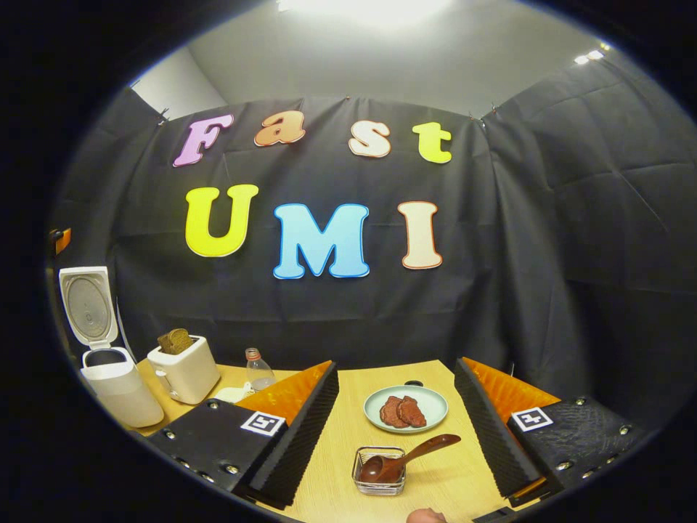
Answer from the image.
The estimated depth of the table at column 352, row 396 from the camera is 21 inches.
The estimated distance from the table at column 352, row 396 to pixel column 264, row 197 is 33 inches.
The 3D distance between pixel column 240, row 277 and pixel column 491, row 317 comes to 40 inches.
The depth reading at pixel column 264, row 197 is 34 inches.
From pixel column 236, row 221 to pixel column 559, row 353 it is 52 inches.
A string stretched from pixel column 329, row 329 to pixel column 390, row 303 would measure 10 inches.
